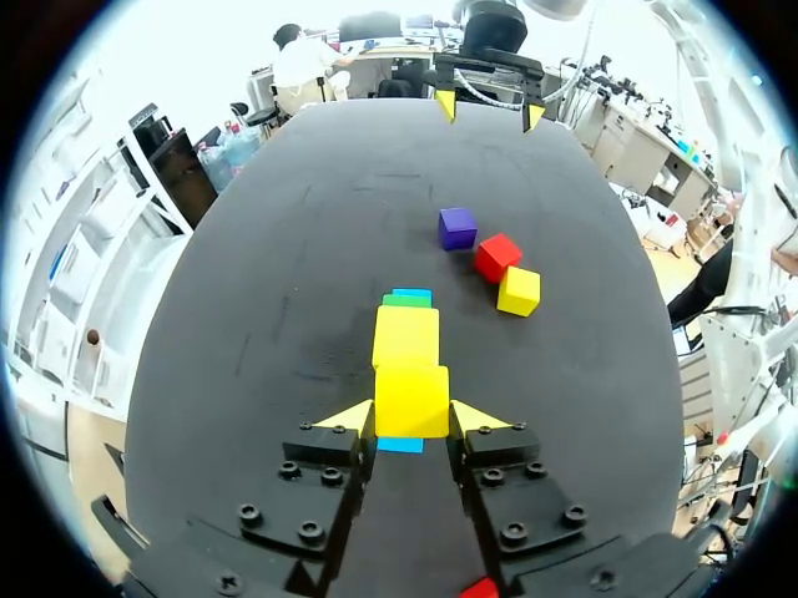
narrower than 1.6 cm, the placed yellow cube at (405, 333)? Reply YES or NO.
NO.
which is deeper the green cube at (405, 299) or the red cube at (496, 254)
The red cube.
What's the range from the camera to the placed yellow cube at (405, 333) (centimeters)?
12.3 cm.
